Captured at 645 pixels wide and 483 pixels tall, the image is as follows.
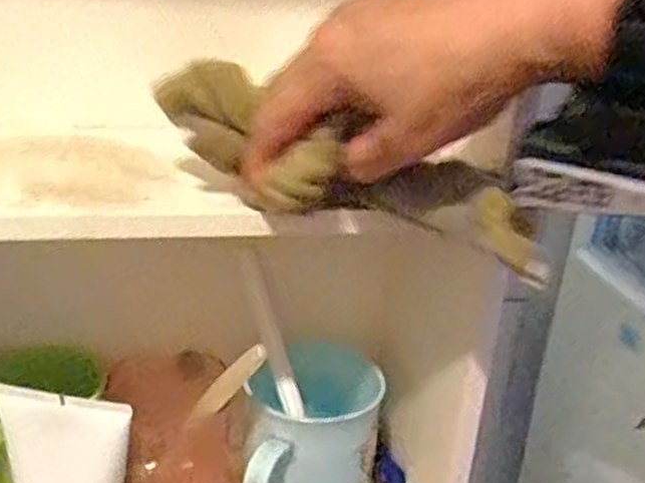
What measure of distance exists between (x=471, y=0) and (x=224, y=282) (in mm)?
272

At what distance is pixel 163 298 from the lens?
49.3 cm

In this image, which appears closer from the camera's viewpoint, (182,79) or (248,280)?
(182,79)

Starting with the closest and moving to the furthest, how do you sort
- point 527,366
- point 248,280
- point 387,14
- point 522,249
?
point 387,14 < point 522,249 < point 248,280 < point 527,366

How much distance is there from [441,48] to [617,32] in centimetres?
5.9

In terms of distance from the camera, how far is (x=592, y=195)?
0.911ft

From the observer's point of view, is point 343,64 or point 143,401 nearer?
point 343,64

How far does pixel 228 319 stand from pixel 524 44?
0.286 meters

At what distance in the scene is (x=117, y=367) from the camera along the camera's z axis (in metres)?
0.494

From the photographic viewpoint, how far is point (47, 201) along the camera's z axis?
33.5 cm

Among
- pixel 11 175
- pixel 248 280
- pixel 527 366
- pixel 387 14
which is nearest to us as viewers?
pixel 387 14

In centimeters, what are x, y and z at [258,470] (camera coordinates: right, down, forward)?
(-3.5, 12.5, 41.4)

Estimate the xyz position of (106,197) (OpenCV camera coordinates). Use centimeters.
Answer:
(-9.8, -2.0, 34.6)

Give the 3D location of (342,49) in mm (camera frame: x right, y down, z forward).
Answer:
(7, -71, 283)

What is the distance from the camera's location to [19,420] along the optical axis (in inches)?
15.85

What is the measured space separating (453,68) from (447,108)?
1.6cm

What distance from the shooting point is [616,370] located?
1.530 meters

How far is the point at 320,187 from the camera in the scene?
318 millimetres

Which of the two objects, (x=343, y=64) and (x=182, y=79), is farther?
(x=182, y=79)

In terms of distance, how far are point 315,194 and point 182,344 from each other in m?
0.213

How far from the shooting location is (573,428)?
1231mm

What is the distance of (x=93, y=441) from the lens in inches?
15.78

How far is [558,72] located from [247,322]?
27.6 centimetres
